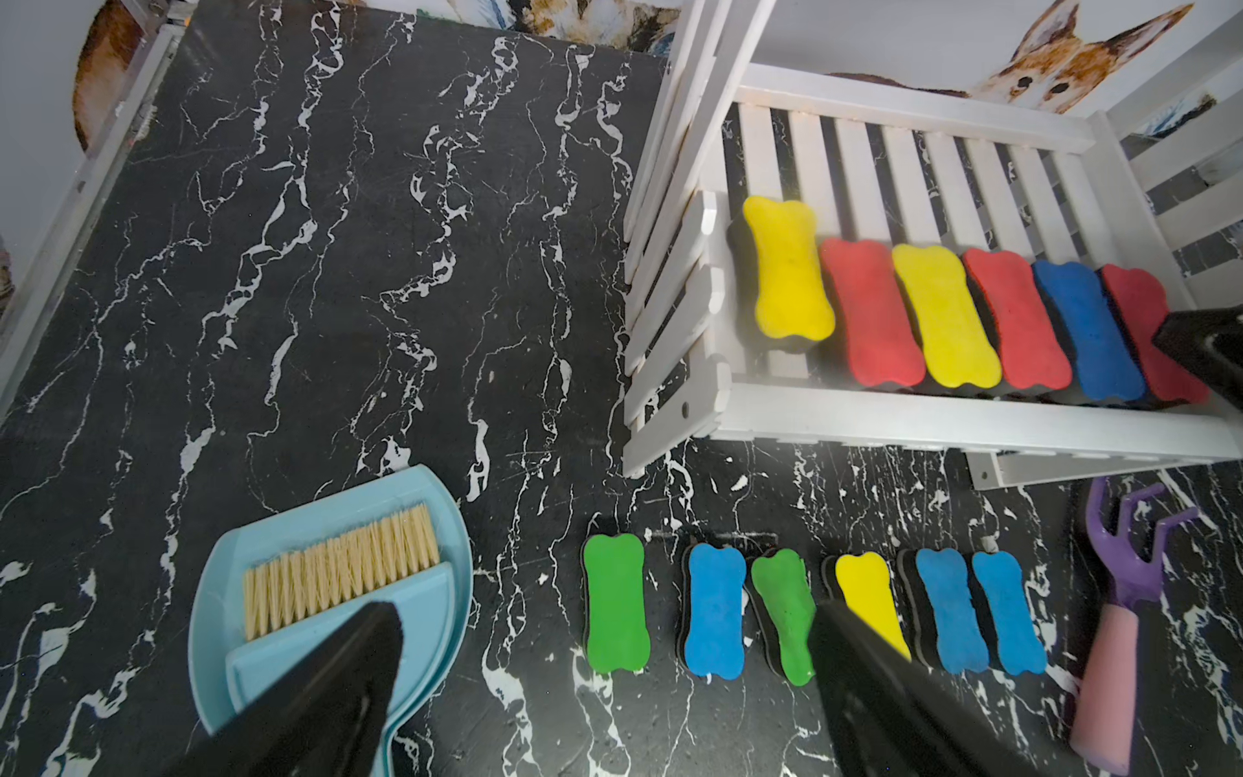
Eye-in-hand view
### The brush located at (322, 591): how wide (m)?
~0.037 meters

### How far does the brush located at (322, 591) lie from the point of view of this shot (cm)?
~25.2 centimeters

